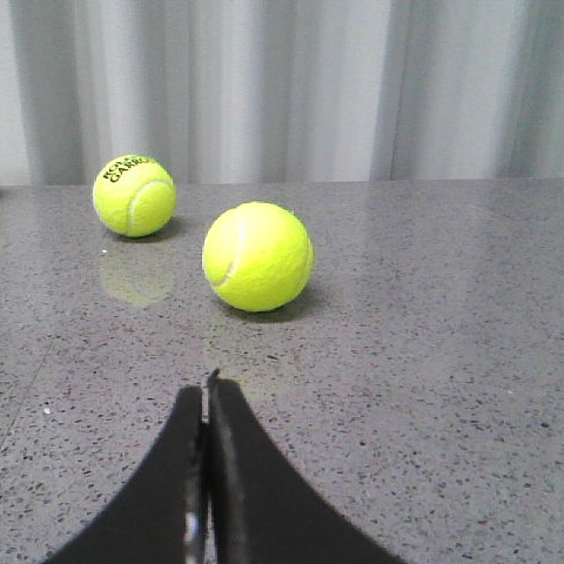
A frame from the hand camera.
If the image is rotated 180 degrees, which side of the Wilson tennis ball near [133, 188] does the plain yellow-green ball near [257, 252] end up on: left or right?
left
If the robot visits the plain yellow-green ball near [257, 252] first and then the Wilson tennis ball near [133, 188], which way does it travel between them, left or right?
left
